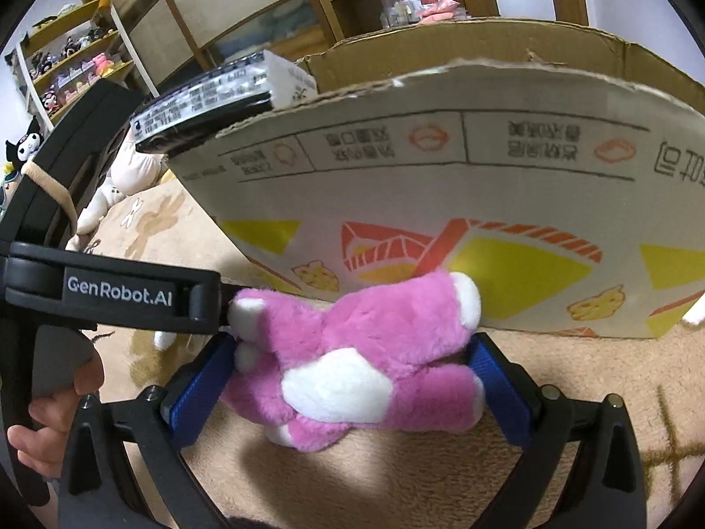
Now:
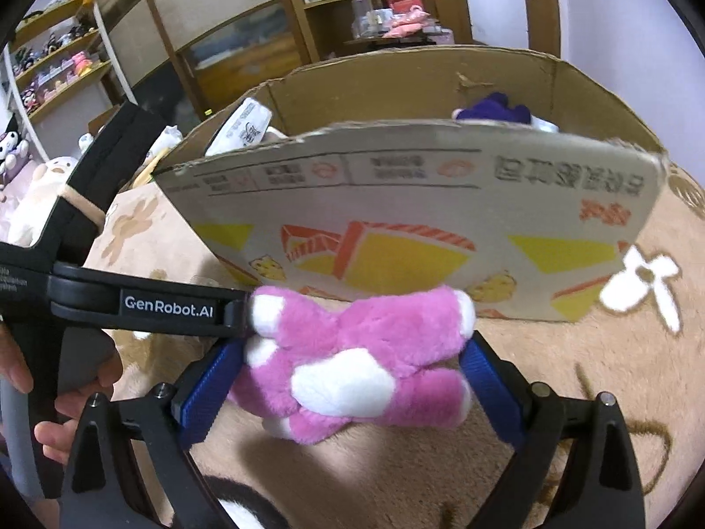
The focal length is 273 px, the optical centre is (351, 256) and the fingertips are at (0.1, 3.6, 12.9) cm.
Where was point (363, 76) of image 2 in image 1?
[419, 49]
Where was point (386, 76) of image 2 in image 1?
[446, 49]
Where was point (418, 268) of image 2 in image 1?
[524, 284]
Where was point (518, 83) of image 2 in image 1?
[589, 65]
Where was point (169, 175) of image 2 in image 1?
[186, 157]
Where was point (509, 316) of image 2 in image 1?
[601, 334]
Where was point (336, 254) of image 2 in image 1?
[417, 263]
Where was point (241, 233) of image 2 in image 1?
[283, 231]
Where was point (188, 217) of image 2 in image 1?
[211, 211]
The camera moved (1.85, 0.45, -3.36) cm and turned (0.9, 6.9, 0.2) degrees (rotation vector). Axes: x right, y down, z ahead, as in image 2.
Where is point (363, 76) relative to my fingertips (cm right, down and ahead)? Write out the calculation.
Match in image 1: (419, 49)
Lens distortion: too large to triangulate
Depth by eye ≈ 17.8 cm
Right of the camera ≈ 1.0 cm
Down from the camera ≈ -14.0 cm
Offset = (right, down, depth) - fingertips = (1.0, -14.0, 17.8) - (0.1, 3.6, 12.9) = (0.9, -17.6, 4.9) cm
Between the fingers? no
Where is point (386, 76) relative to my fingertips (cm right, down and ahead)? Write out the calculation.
Match in image 1: (446, 49)
Lens distortion: too large to triangulate
Depth by eye ≈ 17.3 cm
Right of the camera ≈ 2.6 cm
Down from the camera ≈ -13.7 cm
Offset = (right, down, depth) - fingertips = (2.6, -13.7, 17.3) - (0.1, 3.6, 12.9) = (2.5, -17.3, 4.4) cm
Between the fingers? no
